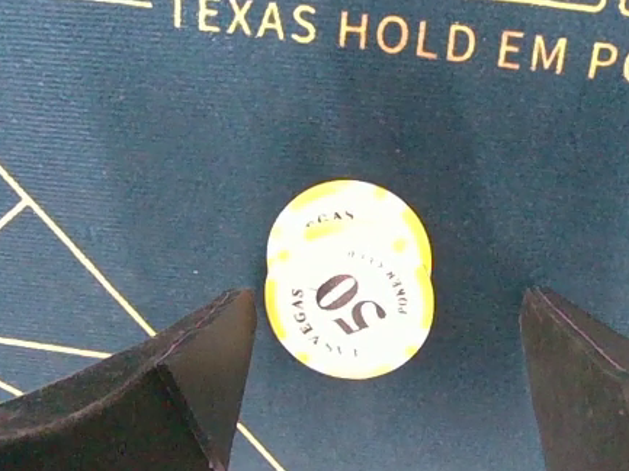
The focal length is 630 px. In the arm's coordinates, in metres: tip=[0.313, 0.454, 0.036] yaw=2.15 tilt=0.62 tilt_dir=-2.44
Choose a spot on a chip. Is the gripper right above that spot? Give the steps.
Chip: at (349, 295)
Where the gripper would land: (386, 299)
Gap right in the image ~ -0.009 m
Gap up in the image ~ 0.001 m
Image right, in the arm's axes = (cos(yaw), sin(yaw)) = (cos(2.15), sin(2.15)) = (-0.547, 0.837)
Image up, in the arm's axes = (-sin(yaw), cos(yaw)) = (-0.837, -0.547)
Move = gap right * image right + gap up * image up = -0.009 * (-0.547, 0.837) + 0.001 * (-0.837, -0.547) = (0.004, -0.008) m
Goal = tip + move = (0.313, 0.454) + (0.004, -0.008) = (0.317, 0.446) m
Length of the move = sqrt(0.004**2 + (-0.008)**2) = 0.009 m
Lined up (within 0.02 m)? 0.009 < 0.02, so yes
